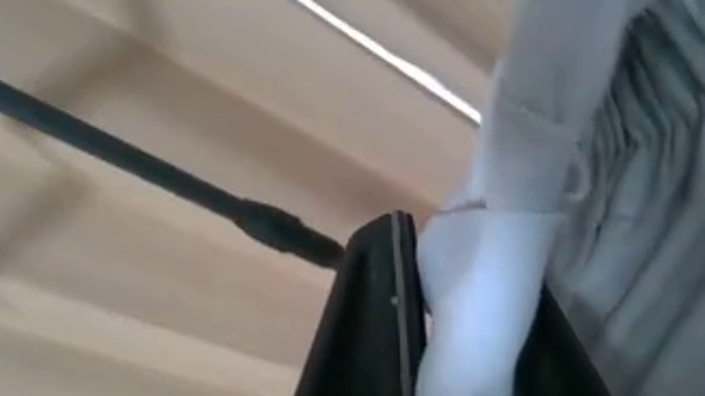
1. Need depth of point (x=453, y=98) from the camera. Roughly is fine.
~797 millimeters
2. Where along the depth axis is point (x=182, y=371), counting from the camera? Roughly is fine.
~912 millimeters
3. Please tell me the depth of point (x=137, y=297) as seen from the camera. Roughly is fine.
~829 millimeters
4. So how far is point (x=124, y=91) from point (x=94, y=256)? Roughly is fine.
~193 millimeters
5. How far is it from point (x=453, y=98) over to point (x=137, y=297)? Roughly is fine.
~432 millimeters
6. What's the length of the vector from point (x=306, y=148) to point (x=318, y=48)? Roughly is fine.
~138 millimeters
